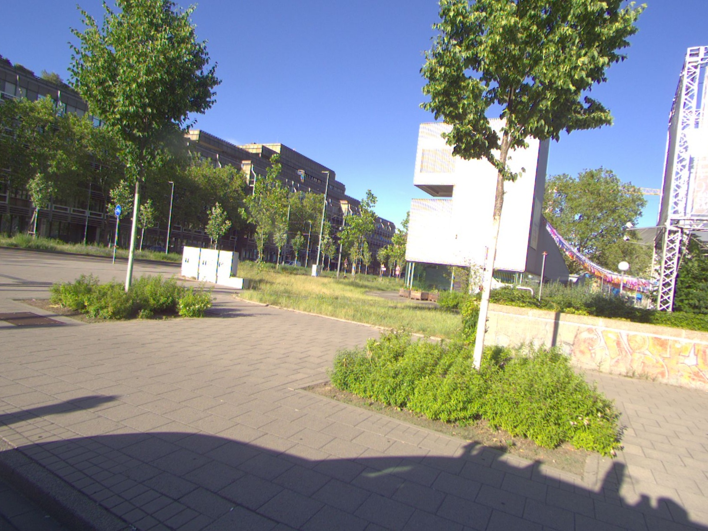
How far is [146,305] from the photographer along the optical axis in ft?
27.4

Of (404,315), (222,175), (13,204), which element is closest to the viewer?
(404,315)

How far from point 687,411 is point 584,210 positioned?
66602 millimetres

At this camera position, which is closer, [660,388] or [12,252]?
[660,388]

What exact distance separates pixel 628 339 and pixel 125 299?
29.3 ft

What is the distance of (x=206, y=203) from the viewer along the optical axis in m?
74.4

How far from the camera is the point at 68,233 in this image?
68337 millimetres

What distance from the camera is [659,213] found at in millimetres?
16917

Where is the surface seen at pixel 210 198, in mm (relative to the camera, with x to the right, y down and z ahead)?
(-26089, -11816, 80735)

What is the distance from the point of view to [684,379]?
7122 mm

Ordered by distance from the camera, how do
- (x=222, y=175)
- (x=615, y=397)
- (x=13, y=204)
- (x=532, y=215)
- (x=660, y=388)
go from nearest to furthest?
(x=615, y=397), (x=660, y=388), (x=532, y=215), (x=13, y=204), (x=222, y=175)

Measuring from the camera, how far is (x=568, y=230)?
66.6 m

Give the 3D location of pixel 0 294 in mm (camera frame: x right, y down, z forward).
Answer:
(-7283, 589, 9181)

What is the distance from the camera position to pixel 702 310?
12.7 metres

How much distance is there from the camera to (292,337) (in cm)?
775

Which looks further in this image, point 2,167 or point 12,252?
point 2,167

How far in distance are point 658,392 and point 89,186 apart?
76602 millimetres

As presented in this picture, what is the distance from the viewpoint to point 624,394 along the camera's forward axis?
6133 millimetres

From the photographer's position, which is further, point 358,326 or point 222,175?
point 222,175

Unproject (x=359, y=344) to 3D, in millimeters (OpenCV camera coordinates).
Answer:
(107, 1364, 7830)

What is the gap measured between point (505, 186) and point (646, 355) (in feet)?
15.1

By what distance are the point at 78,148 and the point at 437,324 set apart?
5829cm

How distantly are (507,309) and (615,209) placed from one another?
7085 cm
